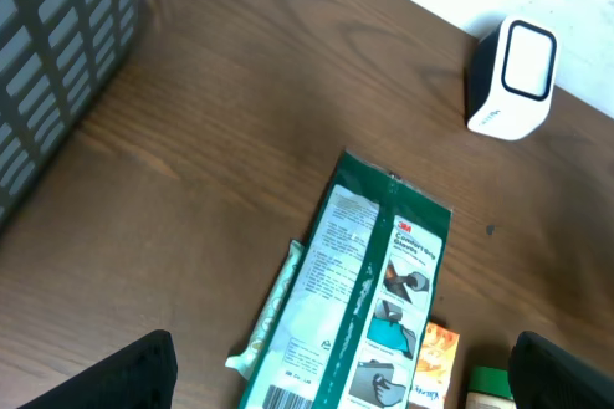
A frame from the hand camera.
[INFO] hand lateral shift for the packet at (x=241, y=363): Left 8.3 cm.
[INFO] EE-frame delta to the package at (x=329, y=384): Left 0.7 cm, down 19.7 cm, forward 16.0 cm.
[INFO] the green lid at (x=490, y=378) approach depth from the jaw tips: 20.2 cm.
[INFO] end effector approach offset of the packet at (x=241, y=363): 18.0 cm.
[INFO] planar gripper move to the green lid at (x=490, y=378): Right 14.3 cm, down 23.8 cm.
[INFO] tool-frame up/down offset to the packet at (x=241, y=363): Down 19.6 cm.
